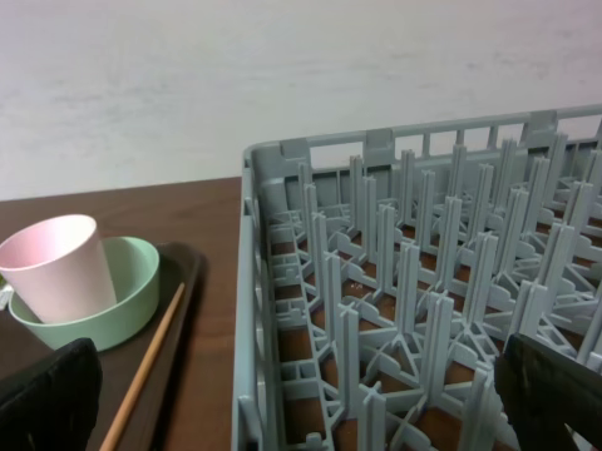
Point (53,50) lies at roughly 52.3cm from the camera.
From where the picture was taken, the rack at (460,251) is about 36.9cm away.
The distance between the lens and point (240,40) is 52.9cm.
